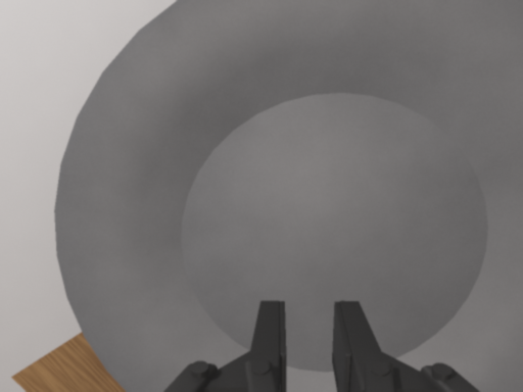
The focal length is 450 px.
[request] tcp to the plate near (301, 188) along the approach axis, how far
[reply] 76 millimeters
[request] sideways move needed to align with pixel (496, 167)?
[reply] right 88 millimeters
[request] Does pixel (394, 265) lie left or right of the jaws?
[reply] right
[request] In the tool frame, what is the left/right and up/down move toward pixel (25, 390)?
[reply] left 156 millimeters and down 102 millimeters
